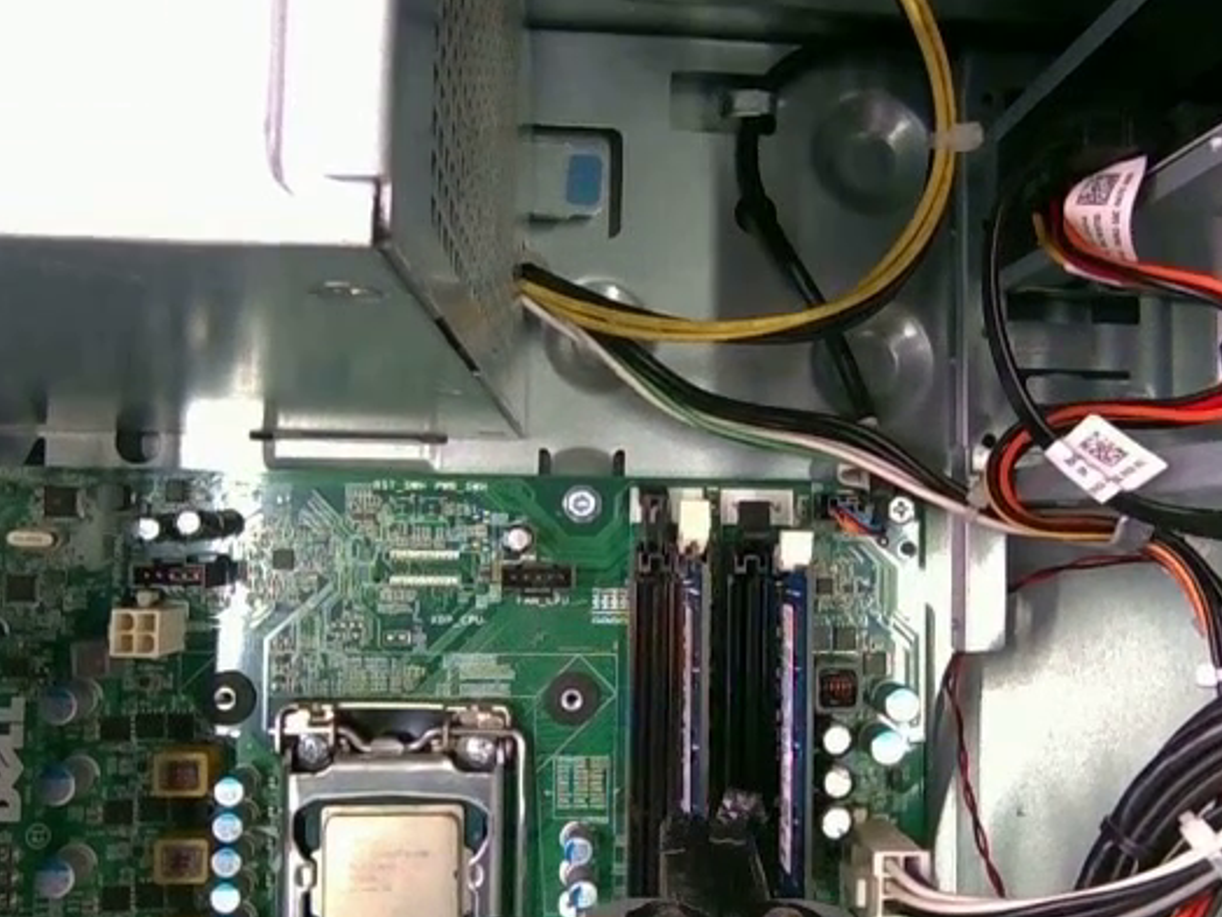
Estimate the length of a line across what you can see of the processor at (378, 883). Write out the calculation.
Actual size: about 3.0 cm
Endpoints: (318, 883), (460, 883)
Apparent size = 460 - 318 = 142 px
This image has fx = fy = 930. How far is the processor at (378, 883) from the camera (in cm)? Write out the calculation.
Depth = focal length * actual size / apparent size = 930 * 3.0 / 142 = 19.6 cm
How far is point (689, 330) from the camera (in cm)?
18.7
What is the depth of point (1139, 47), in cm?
16.5
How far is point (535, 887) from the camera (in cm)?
20.5
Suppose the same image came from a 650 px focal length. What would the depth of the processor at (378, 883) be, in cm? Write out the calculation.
Depth = focal length * actual size / apparent size = 650 * 3.0 / 142 = 13.7 cm
